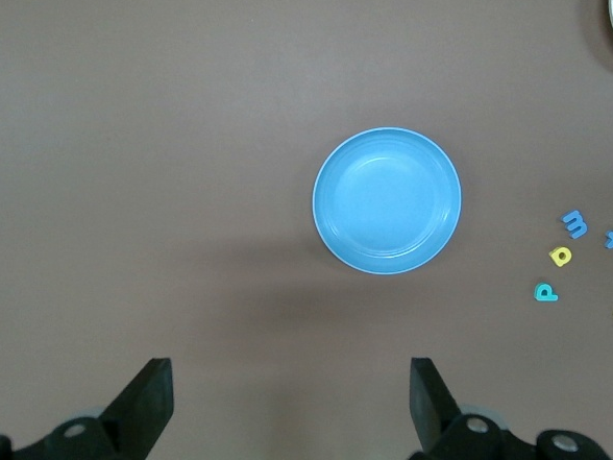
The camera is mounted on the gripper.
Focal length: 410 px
Check whether the blue plate at column 388, row 186 sits less than 20 cm away from the jaw tips.
a) No b) Yes
Answer: a) No
